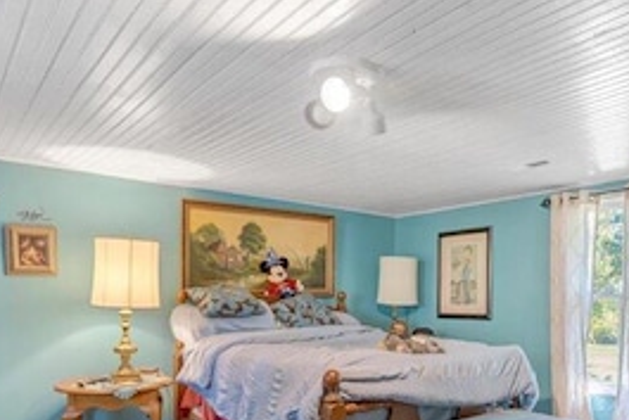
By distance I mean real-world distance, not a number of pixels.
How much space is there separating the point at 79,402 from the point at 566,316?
3.53m

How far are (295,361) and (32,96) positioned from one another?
1775 mm

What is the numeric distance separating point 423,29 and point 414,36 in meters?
0.06

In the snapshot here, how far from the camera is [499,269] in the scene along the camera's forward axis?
463 centimetres

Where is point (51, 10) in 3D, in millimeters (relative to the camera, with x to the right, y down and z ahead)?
(-805, -605, 2110)

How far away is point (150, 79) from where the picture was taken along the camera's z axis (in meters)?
2.63

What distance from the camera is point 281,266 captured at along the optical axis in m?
4.83

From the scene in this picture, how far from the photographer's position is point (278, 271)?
4801 mm

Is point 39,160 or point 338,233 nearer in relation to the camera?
point 39,160

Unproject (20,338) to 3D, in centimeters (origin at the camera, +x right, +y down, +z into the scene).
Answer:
(-197, 96, 407)

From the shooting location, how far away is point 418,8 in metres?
1.81

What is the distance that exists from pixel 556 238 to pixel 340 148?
6.34 feet

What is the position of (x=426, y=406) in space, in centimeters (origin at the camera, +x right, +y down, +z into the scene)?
(66, 114, 281)

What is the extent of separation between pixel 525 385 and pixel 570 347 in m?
0.94

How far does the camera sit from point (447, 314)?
5108 mm

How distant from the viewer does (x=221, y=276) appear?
15.7ft

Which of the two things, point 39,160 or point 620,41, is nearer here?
point 620,41

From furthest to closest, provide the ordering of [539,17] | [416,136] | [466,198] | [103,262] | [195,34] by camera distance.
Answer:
[466,198], [103,262], [416,136], [195,34], [539,17]

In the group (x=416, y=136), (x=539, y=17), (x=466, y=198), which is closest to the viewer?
(x=539, y=17)

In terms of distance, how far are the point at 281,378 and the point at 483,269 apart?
2.67 m

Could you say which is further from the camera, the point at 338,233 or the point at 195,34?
the point at 338,233

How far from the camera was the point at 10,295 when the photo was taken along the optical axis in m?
4.10

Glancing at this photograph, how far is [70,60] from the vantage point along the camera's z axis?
251cm
